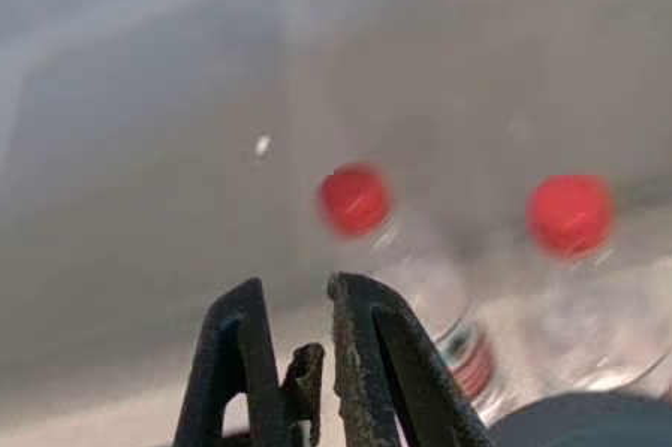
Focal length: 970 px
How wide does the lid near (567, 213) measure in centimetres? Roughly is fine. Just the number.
3
